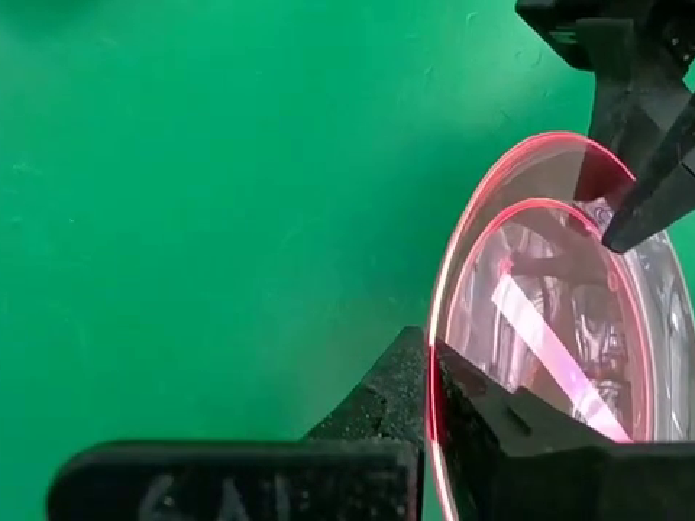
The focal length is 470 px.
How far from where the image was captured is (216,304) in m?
0.193

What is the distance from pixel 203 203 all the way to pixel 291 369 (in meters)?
0.080

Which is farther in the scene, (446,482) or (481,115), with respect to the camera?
(481,115)

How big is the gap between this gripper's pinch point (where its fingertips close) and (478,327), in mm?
39

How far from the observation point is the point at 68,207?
7.47 inches

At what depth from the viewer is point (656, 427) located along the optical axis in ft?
0.548

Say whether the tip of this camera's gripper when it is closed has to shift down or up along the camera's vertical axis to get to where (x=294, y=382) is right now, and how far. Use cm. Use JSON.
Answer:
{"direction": "down", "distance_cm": 3.0}

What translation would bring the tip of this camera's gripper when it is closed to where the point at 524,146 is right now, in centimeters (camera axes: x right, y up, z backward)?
(3.7, 5.4, -3.1)

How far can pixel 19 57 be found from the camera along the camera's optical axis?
0.204 m

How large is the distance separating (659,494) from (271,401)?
165 millimetres

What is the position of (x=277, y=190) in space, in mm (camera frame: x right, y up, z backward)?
(-32, 32, -217)

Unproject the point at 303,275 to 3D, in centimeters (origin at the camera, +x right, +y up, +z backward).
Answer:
(-1.9, -0.7, -20.6)

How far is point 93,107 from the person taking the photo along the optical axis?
0.206 metres

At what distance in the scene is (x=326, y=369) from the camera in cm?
19.5

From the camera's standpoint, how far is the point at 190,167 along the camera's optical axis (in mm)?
209

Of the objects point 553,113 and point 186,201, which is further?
point 553,113

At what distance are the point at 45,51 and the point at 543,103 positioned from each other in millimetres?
263

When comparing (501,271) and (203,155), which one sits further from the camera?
(203,155)

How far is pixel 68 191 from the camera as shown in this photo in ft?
0.630

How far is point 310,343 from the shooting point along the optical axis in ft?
0.647

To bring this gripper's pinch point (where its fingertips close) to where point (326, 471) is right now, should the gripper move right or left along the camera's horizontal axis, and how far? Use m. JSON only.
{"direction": "left", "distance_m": 0.018}

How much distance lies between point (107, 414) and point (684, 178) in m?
0.211

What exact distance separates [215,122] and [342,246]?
8.2 centimetres

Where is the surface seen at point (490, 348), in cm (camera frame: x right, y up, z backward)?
(4.3, -2.7, -14.0)

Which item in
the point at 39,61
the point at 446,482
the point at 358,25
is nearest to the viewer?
the point at 446,482

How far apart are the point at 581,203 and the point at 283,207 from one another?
0.124m

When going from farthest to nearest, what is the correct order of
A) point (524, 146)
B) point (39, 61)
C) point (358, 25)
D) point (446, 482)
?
point (358, 25) → point (39, 61) → point (524, 146) → point (446, 482)
